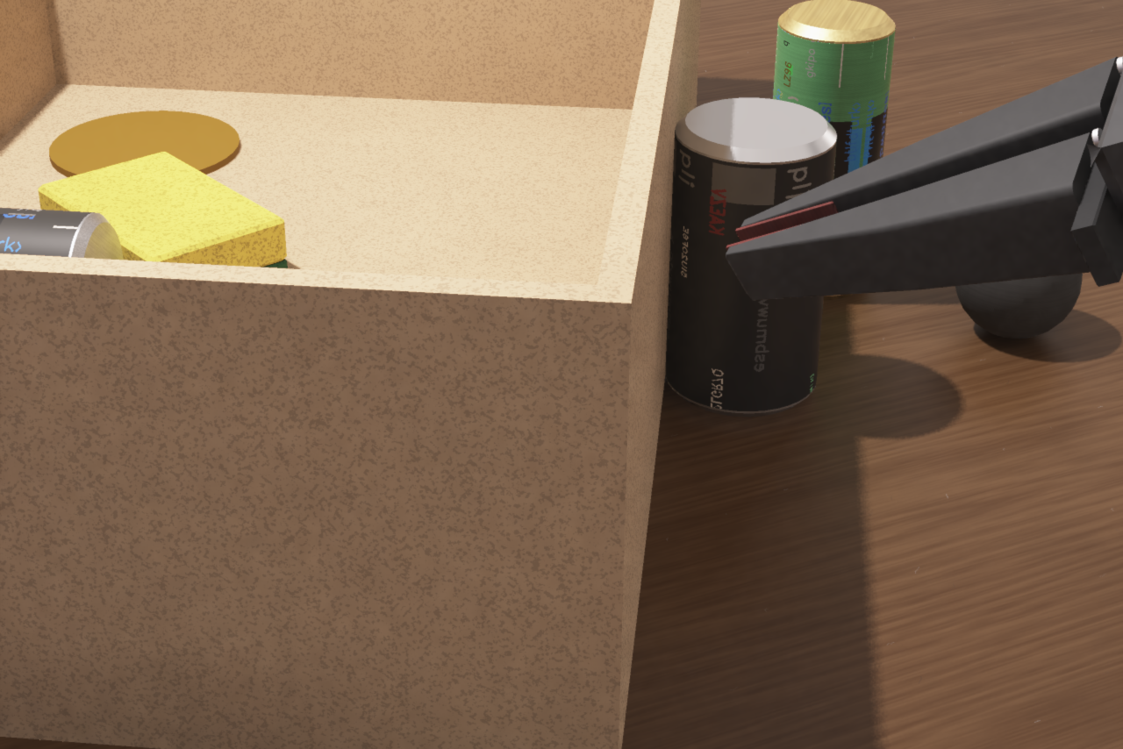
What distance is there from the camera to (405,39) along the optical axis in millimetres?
1099

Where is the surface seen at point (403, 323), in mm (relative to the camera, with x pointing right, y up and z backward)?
(-44, 14, -518)

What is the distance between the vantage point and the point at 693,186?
2.466 feet

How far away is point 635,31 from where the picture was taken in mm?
1082

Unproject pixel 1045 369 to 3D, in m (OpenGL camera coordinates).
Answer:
(0.216, 0.002, -0.832)

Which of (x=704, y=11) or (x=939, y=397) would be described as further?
(x=704, y=11)

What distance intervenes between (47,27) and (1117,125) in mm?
830

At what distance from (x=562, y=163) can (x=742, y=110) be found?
270mm

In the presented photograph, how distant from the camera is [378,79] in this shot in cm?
111.3

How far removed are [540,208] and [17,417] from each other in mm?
466

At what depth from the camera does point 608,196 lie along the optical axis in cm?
99.1

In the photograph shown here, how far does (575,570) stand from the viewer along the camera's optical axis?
1.811 feet

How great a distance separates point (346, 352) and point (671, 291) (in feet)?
0.941

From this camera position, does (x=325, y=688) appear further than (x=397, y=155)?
No

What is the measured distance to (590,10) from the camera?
1.079 metres

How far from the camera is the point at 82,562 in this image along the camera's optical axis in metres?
0.570

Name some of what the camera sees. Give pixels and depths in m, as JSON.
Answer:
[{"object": "coaster", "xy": [143, 139], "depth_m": 1.048}]

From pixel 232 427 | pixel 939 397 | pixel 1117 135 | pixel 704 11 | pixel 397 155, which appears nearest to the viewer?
pixel 1117 135
